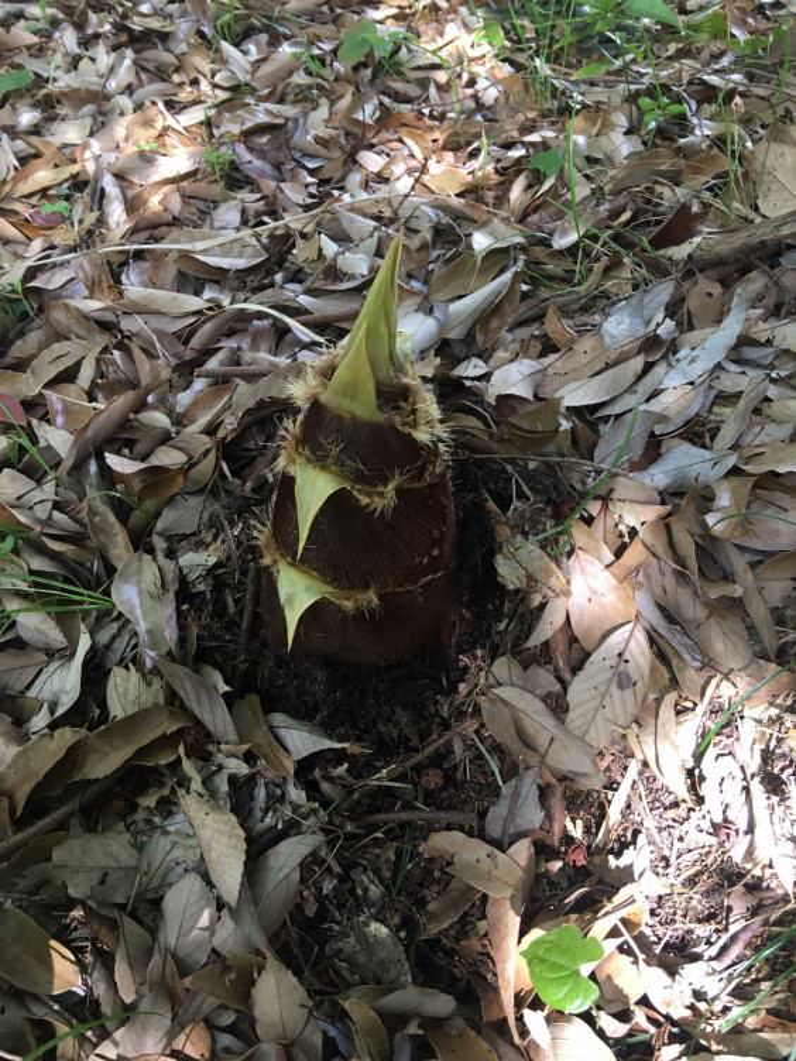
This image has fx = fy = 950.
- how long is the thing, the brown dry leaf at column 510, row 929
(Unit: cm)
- 11.1 cm
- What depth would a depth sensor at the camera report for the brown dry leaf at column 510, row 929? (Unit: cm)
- 52.6 cm
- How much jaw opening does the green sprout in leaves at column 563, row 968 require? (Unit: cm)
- 3.9 cm
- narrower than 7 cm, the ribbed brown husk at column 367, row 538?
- No
